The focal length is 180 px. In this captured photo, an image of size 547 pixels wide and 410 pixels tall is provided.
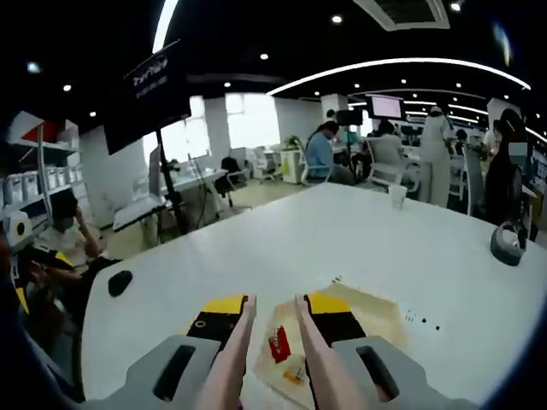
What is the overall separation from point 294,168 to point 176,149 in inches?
112.90

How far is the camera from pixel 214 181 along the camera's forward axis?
2.149 metres

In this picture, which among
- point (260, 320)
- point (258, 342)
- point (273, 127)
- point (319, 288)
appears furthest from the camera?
point (273, 127)

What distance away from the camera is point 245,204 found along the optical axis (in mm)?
3101

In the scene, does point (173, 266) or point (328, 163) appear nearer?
point (173, 266)

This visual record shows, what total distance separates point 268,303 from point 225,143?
193.33 inches

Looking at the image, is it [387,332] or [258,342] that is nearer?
[387,332]

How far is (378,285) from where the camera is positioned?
28.7 cm

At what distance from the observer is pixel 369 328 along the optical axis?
0.660 feet

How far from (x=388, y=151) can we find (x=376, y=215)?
1.449m

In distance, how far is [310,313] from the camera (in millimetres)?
82

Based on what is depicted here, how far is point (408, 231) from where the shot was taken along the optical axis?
16.86 inches

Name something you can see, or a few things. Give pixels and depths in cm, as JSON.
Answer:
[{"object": "container", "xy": [376, 317], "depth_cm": 21.2}, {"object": "red snack packet", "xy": [279, 343], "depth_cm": 17.8}]

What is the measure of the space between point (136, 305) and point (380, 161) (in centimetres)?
220.5

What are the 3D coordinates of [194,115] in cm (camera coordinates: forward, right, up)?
(390.8, -214.1, 249.4)

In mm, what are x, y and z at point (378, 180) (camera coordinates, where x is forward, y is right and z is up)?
(1760, 1126, 337)

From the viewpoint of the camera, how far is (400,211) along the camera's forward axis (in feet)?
1.799

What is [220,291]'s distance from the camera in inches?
13.14
